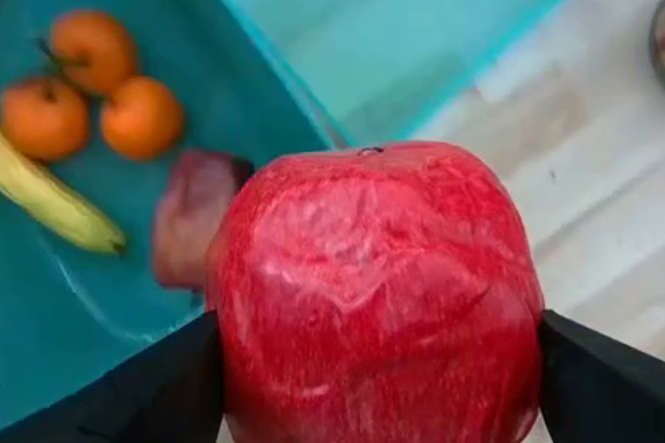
What lateral offset do the fingertips have to make up to be aligned with the darker red fruit at (374,298)? (in centimetres)
0.4 cm left
To line the tool tip up with the darker red fruit at (374,298), do you move up or down in the image?
up
